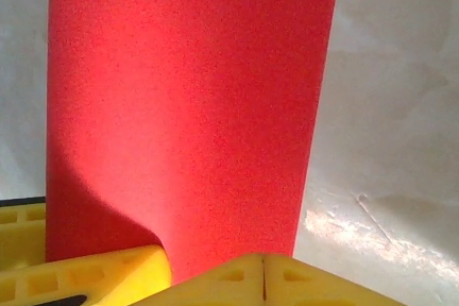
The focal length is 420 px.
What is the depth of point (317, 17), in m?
0.11
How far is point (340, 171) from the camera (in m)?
0.11
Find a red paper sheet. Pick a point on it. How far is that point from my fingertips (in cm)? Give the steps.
Where the fingertips would meet: at (262, 276), depth: about 9.3 cm
Red paper sheet: at (187, 60), depth: about 11.7 cm
Forward = object depth - fingertip depth = 11.7 - 9.3 = 2.4 cm
Right of the fingertips: about -2.1 cm
Down from the fingertips: about -5.2 cm
Straight-line distance = sqrt(forward^2 + right^2 + down^2) = sqrt(2.4^2 + (-2.1)^2 + (-5.2)^2) = 6.1 cm
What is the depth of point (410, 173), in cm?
10.2
